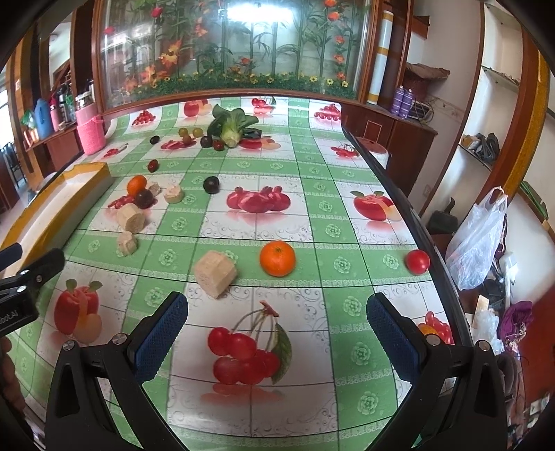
- grip width for the beige chunk: 3.5 cm
- the small tomato/the beige chunk farther from lens: the small tomato
- spatial distance the beige chunk @ (x=215, y=274) to the small tomato @ (x=417, y=262): 21.9 cm
